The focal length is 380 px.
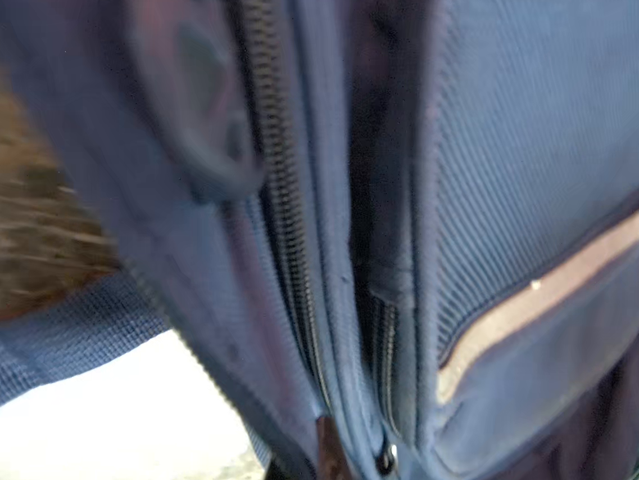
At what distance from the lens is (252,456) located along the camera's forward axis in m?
0.167

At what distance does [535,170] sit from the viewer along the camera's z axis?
0.118 m

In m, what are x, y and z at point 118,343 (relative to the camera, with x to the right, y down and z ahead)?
(-0.065, 0.031, 0.122)

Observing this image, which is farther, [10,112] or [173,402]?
[173,402]

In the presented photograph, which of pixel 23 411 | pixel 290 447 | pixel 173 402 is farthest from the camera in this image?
pixel 173 402

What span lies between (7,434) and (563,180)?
0.191 m

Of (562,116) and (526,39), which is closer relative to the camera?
(526,39)

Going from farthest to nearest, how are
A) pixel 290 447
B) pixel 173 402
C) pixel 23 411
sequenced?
pixel 173 402 → pixel 23 411 → pixel 290 447

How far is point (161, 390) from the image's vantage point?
0.446 feet

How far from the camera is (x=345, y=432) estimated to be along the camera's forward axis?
0.386 feet

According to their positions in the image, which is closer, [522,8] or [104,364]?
[522,8]

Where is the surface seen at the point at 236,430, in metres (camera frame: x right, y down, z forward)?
(-0.035, 0.073, 0.159)

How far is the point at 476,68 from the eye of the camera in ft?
0.291

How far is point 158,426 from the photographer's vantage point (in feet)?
0.455

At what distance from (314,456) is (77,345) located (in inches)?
3.13

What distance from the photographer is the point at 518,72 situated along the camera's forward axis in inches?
3.99

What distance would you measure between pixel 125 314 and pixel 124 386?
25 millimetres

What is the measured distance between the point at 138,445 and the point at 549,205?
6.36 inches

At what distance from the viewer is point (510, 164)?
0.108 meters

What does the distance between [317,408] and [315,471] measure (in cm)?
2.9

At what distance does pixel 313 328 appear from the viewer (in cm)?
10.2

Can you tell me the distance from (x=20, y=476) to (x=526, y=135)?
0.592 ft

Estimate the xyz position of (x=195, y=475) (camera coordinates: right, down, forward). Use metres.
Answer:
(-0.049, 0.087, 0.153)
